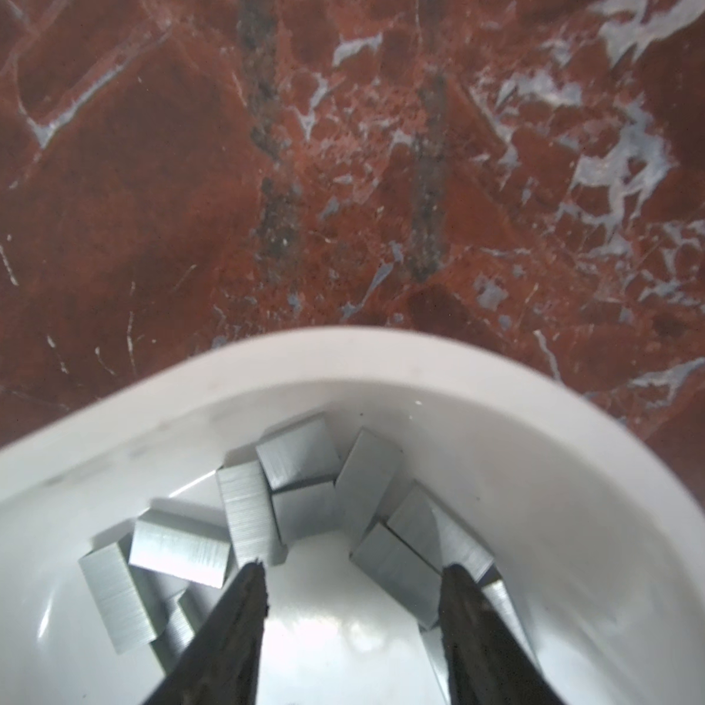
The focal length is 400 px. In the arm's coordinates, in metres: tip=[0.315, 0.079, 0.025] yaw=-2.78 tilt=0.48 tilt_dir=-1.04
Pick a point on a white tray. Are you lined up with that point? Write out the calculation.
White tray: at (348, 348)
Where the gripper would land: (347, 558)
Offset right in the image ≈ 0.006 m
Offset up in the image ≈ 0.051 m
Image right, in the arm's axes = (cos(yaw), sin(yaw)) = (cos(-2.78), sin(-2.78)) = (-0.935, -0.354)
Image up, in the arm's axes = (-sin(yaw), cos(yaw)) = (0.354, -0.935)
Move = offset right × image right + offset up × image up = 0.006 × (-0.935, -0.354) + 0.051 × (0.354, -0.935) = (0.012, -0.050) m
New position = tip + move = (0.315, 0.079) + (0.012, -0.050) = (0.327, 0.029) m
Length of the move = √(0.012² + (-0.050)²) = 0.051 m
Lined up (within 0.02 m)? 0.051 ≥ 0.02, so no
